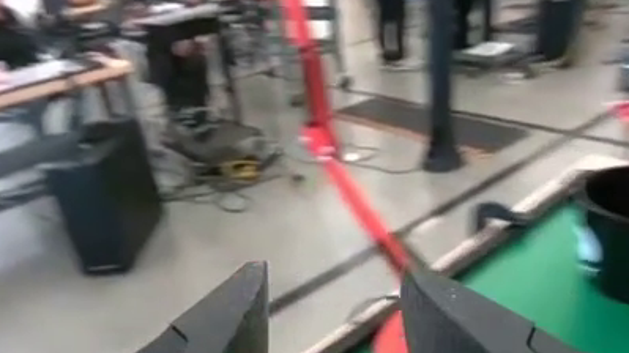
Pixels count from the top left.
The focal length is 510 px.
Calculate the distance from the spot at pixel (361, 150) to the spot at pixel (169, 309).
A. 3.7 m
B. 1.7 m
Answer: B
Tell me the distance from the viewpoint to the spot at pixel (361, 150).
A. 6.3 m
B. 22.5 m
C. 11.9 m
D. 3.3 m
Answer: D
Where along the depth axis is the spot at pixel (497, 180), counting from the camera?
A. 1.2 m
B. 2.7 m
Answer: B
Need to know the nearer one: the spot at pixel (271, 87) or the spot at pixel (208, 98).
A. the spot at pixel (208, 98)
B. the spot at pixel (271, 87)
Answer: A
The spot at pixel (22, 303) nearer to the lens than the spot at pixel (446, 164)?
A. No
B. Yes
Answer: B
For this image, determine the depth of the spot at pixel (169, 309).
A. 2.1 m
B. 0.3 m
C. 0.5 m
D. 1.0 m
Answer: A
